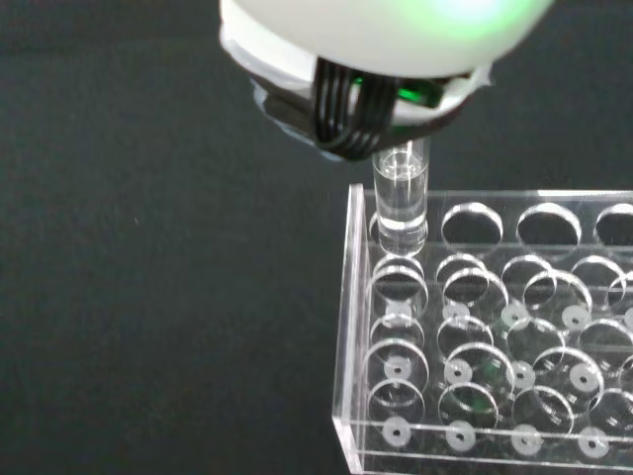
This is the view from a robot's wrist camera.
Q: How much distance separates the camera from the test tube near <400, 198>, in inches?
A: 7.5 in.
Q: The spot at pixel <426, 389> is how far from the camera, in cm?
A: 24.6 cm.
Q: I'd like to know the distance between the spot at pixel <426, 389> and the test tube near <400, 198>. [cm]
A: 9.4 cm.
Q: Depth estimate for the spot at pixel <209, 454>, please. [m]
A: 0.246 m.
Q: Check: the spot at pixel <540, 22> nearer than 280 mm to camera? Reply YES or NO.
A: NO.
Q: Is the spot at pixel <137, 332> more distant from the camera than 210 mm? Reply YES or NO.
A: YES.
